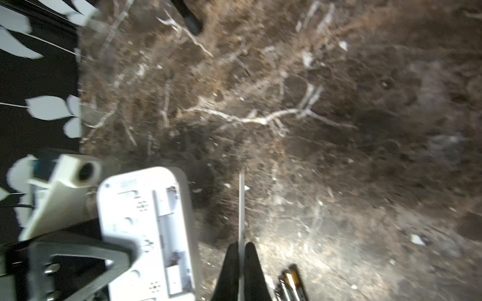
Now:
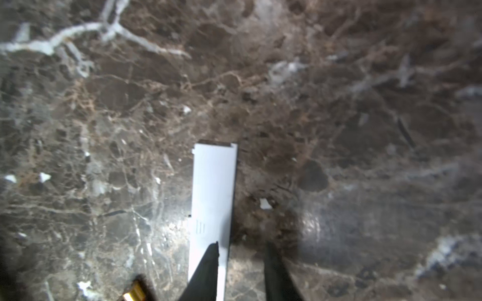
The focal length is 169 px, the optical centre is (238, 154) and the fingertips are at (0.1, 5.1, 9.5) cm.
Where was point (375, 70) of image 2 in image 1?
out of view
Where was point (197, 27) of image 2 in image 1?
[366, 112]
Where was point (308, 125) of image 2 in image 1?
[470, 184]
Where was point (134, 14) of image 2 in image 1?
[320, 104]
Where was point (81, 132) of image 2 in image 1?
[273, 166]
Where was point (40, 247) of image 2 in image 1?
[233, 227]
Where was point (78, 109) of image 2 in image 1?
[274, 153]
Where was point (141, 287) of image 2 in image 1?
[296, 274]
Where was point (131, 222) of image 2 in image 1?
[295, 227]
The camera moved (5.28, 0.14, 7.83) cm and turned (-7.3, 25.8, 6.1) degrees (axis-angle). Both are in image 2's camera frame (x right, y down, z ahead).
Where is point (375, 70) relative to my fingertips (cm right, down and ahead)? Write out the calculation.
In image 1: out of view, so can't triangulate
Estimated depth: about 8.3 cm
Right of the camera: about 6.7 cm
Down from the camera: about -3.9 cm
Offset = (right, down, depth) - fingertips = (6.7, -3.9, 8.3) - (0.1, 5.1, 9.5) = (6.6, -9.0, -1.2) cm
Is that point where the fingertips would close? no
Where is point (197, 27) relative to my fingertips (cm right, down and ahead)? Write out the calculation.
In image 1: (366, 112)
Lens distortion: small
Without the rotation = (366, 112) rotated by (7.3, -25.8, -6.1) degrees = (269, 91)
Disparity in x = 269 - 197 = 72 px
Pixels from centre = 269 - 238 = 31 px
Depth = (focal length * move right - pixels from centre * move ahead) / disparity = (169 * 5.28 - 31 * 7.83) / 72 = (892.32 - 242.73) / 72 = 649.59 / 72 = 9.0 cm
Right of the camera: about -2.2 cm
Down from the camera: about -6.3 cm
Offset = (right, down, depth) - fingertips = (-2.2, -6.3, 9.0) - (0.1, 5.1, 9.5) = (-2.3, -11.4, -0.5) cm
Is that point where the fingertips would close? no
